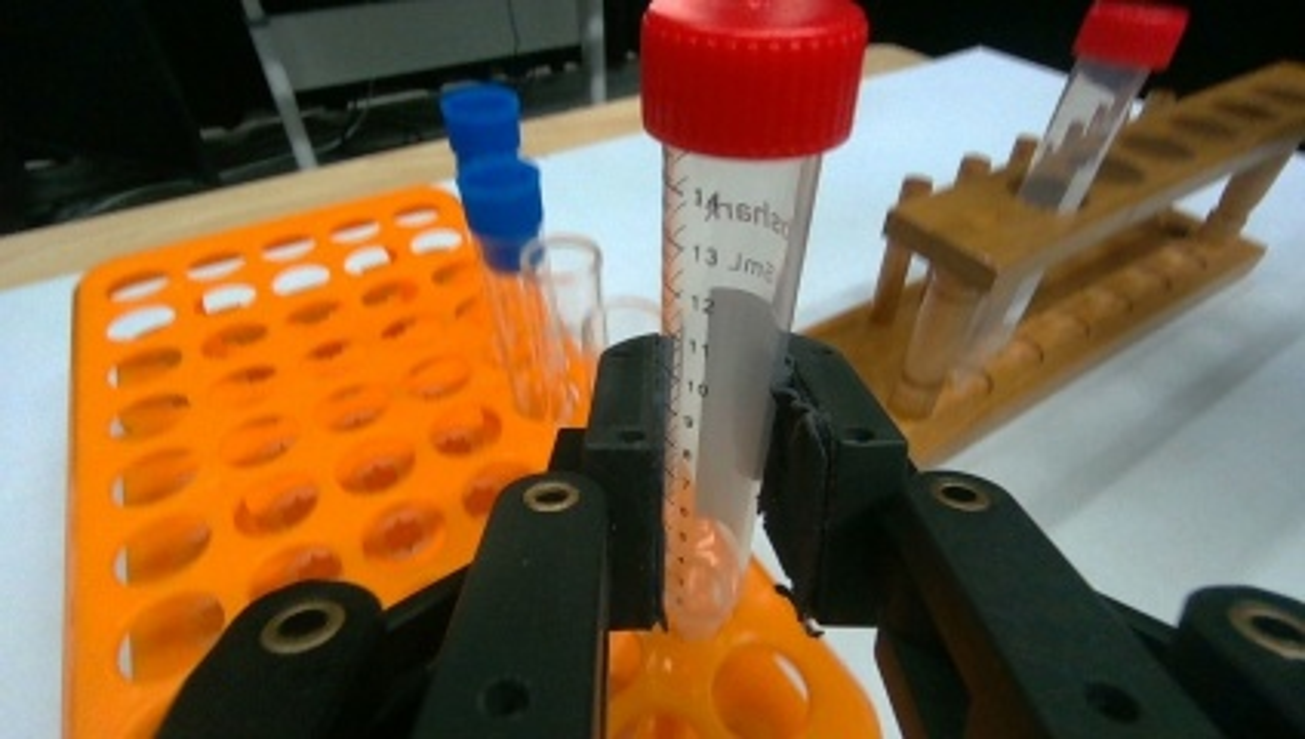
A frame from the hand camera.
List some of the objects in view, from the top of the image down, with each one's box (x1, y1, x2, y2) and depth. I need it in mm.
wooden test tube rack: [809, 62, 1305, 465], 190 mm
clear glass test tube: [520, 234, 603, 416], 129 mm

